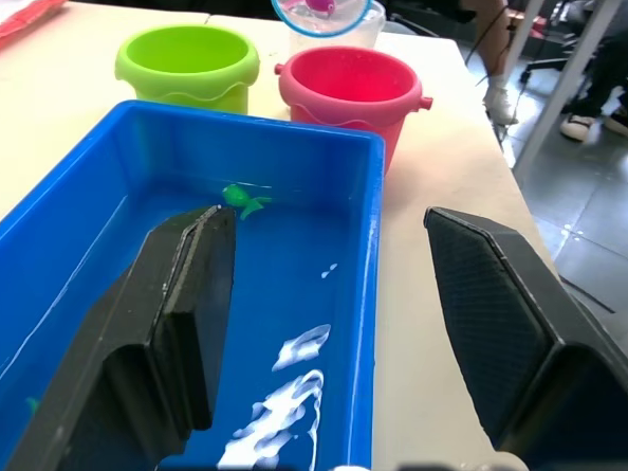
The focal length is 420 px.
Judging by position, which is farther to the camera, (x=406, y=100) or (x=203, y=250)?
(x=406, y=100)

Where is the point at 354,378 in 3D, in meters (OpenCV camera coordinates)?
(0.016, 0.056, 0.163)

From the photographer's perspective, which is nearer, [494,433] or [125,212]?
[494,433]

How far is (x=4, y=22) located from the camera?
55.3cm

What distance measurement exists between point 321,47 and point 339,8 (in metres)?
0.04

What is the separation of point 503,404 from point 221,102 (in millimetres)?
317

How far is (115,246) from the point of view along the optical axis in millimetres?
288

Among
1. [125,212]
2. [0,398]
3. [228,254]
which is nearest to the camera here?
[228,254]

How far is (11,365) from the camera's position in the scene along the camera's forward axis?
0.699ft

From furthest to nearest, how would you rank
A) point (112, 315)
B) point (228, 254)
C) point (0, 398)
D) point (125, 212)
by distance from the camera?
point (125, 212) → point (0, 398) → point (228, 254) → point (112, 315)

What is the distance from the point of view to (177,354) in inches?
2.34

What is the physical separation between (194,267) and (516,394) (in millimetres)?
53

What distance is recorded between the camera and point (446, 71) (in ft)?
1.96

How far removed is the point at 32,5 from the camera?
59.7cm

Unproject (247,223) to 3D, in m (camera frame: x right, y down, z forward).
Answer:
(-0.049, -0.009, 0.310)

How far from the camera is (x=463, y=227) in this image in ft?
0.26

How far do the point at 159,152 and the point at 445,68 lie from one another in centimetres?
46.4

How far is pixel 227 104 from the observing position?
1.109 ft

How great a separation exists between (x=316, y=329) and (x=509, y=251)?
0.19 meters

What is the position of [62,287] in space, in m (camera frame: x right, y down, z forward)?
(-0.154, 0.032, 0.249)

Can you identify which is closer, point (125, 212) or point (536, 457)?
point (536, 457)

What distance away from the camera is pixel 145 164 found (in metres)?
0.32

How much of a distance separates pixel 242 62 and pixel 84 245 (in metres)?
0.19
